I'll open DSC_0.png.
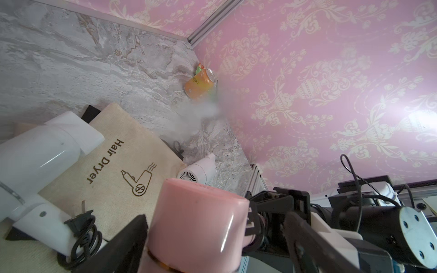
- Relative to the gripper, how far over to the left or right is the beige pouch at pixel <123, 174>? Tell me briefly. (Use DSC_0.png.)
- Looks like 18.8 centimetres to the left.
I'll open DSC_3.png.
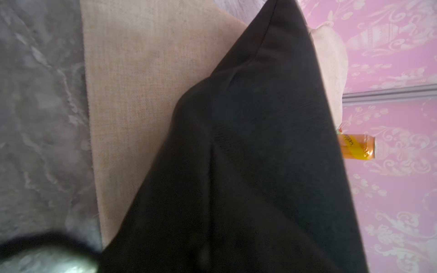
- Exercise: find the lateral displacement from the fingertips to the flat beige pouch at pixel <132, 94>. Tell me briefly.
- Maybe 6.0 centimetres to the left.
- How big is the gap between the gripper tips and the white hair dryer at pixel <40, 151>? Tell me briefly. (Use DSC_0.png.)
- The gap is 24.1 centimetres.
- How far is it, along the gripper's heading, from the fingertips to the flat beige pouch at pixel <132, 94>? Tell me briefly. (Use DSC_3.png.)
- That'd be 4.7 centimetres.
